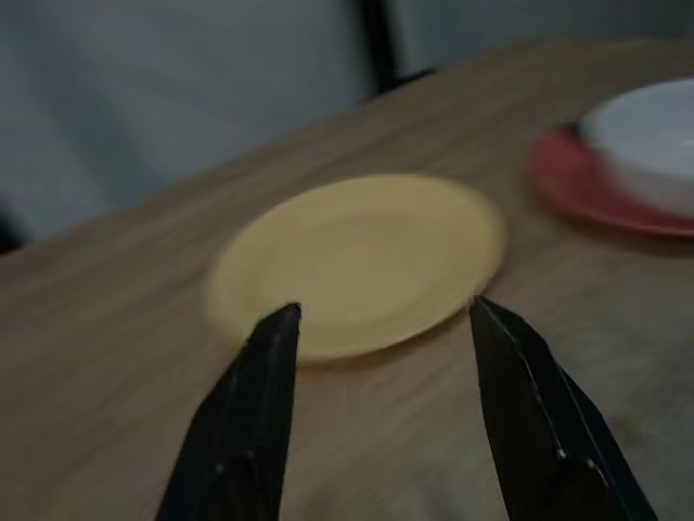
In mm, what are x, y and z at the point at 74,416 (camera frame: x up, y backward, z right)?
(-104, -287, -183)

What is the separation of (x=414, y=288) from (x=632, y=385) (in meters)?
0.135

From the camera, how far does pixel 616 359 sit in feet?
0.720

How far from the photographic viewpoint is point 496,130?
0.474 meters

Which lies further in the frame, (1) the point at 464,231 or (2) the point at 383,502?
(1) the point at 464,231

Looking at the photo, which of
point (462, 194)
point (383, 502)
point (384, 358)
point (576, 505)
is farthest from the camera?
point (462, 194)

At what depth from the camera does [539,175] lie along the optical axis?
34.8cm

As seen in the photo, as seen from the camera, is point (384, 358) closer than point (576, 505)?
No

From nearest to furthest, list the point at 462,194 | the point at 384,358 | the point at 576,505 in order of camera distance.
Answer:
the point at 576,505, the point at 384,358, the point at 462,194

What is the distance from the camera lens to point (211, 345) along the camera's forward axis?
1.008 ft

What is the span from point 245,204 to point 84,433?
27.4 cm

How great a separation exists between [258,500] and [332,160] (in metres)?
0.481

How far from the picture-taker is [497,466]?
0.087 metres

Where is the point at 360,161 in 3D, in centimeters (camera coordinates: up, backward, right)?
(11.0, -49.9, 1.0)

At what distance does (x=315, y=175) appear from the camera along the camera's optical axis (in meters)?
0.500

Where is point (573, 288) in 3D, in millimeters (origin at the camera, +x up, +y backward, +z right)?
(-18, -265, 133)

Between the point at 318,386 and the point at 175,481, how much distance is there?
0.196 meters

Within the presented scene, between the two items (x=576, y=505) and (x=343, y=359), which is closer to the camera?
(x=576, y=505)

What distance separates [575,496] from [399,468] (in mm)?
151

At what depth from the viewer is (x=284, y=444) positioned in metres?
0.082

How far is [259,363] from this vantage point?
81 mm

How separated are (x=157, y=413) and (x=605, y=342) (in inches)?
10.25

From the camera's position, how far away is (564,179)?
34.1cm
